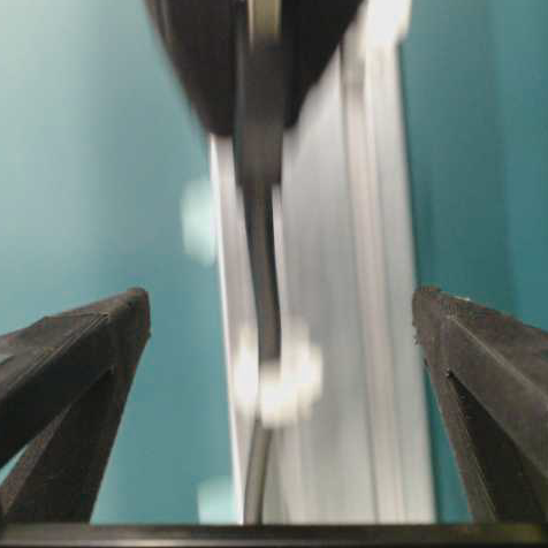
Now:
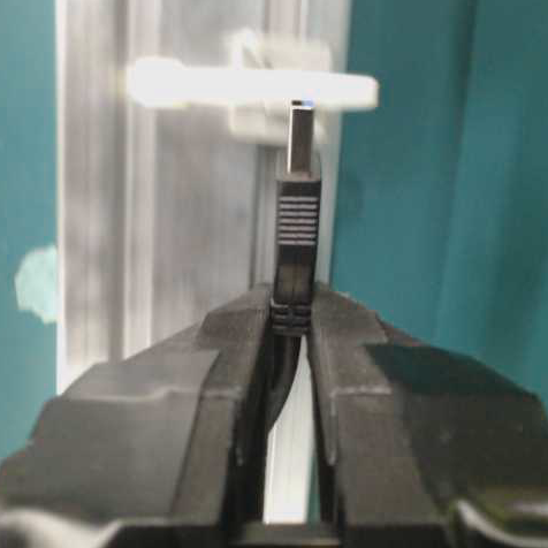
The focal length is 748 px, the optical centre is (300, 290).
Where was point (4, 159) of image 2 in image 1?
[187, 180]
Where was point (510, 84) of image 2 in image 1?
[521, 94]
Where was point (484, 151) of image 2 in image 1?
[514, 141]
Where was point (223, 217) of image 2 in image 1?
[329, 177]
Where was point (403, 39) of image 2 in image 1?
[435, 76]
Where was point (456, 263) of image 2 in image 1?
[514, 223]
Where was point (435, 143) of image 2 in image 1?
[476, 140]
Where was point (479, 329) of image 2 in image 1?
out of view
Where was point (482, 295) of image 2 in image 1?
[543, 246]
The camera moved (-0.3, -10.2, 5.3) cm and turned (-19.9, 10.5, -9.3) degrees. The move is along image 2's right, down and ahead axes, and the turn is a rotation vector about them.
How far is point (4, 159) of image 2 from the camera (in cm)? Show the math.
In image 1: (187, 180)
Lens distortion: small
With the camera's turn undone = (187, 180) rotated by (19.9, -10.5, 9.3) degrees = (62, -159)
Disparity in y = -159 - 159 = -318 px
Pixels from centre = -159 - 290 = -449 px
Depth = (focal length * move down - pixels from centre * move ahead) / disparity = (748 * (-10.2) - (-449) * 5.3) / (-318) = (-7629.6 - (-2379.7)) / (-318) = -5249.9 / (-318) = 16.5 cm
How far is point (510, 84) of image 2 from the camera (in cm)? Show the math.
In image 1: (521, 94)
Lens distortion: small
With the camera's turn undone = (521, 94) rotated by (19.9, -10.5, 9.3) degrees = (455, -173)
Disparity in y = -173 - 84 = -257 px
Pixels from centre = -173 - 290 = -463 px
Depth = (focal length * move down - pixels from centre * move ahead) / disparity = (748 * (-10.2) - (-463) * 5.3) / (-257) = (-7629.6 - (-2453.9)) / (-257) = -5175.7 / (-257) = 20.1 cm
